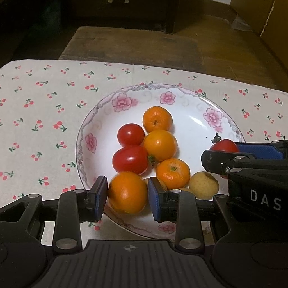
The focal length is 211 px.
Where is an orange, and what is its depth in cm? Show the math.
Position in the image: (127, 192)
Edge pixels: (128, 171), (128, 214)
Size in the image = 214 - 171 = 43 px
True size ≈ 3.2 cm
Distance from the camera = focal length × true size / size in the image = 211 × 3.2 / 43 = 15.7 cm
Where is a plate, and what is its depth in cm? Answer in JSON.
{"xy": [99, 109], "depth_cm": 23.5}
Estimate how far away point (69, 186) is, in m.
0.21
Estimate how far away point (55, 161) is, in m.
0.23
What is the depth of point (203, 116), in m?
0.26
